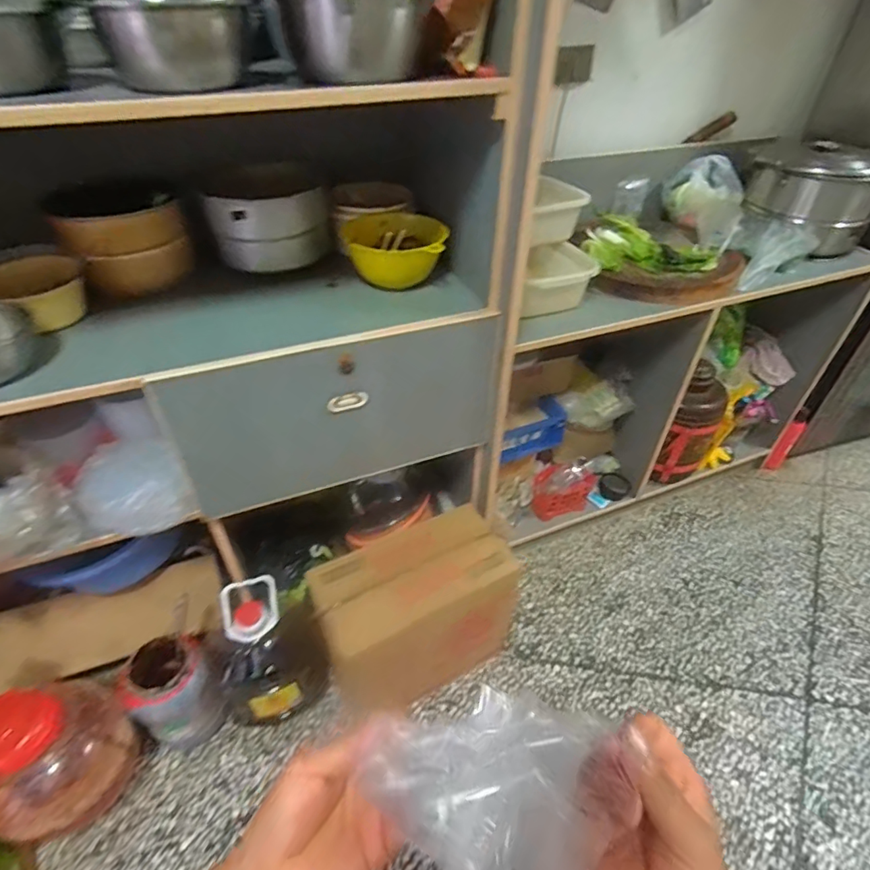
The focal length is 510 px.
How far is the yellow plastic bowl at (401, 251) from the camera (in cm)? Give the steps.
Edge pixels: (339, 235), (449, 235)
Real span ≈ 21.4 cm
Span in pixels = 449 - 339 = 110 px
Distance from the camera = focal length * real span / span in pixels = 510 * 21.4 / 110 = 99.2 cm
